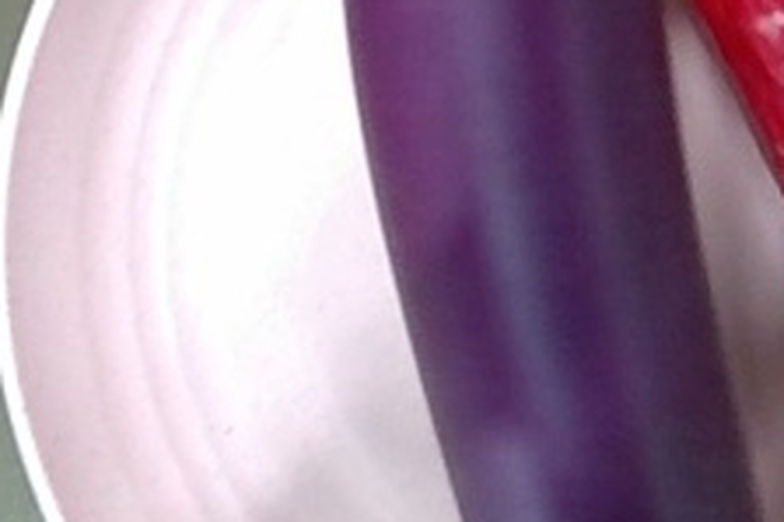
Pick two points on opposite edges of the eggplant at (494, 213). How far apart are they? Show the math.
Real size ≈ 3.6 cm
Endpoints: (385, 231), (682, 183)
Size in the image = √((682 - 385)² + (231 - 183)²) = 301 px
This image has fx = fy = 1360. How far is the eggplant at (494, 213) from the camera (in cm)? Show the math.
Depth = focal length · real size / size in the image = 1360 · 3.6 / 301 = 16.3 cm
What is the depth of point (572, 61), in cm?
15.3
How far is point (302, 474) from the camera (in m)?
0.225
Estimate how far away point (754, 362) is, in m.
0.209
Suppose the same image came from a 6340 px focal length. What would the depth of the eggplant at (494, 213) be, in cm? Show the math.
Depth = focal length · real size / size in the image = 6340 · 3.6 / 301 = 75.8 cm
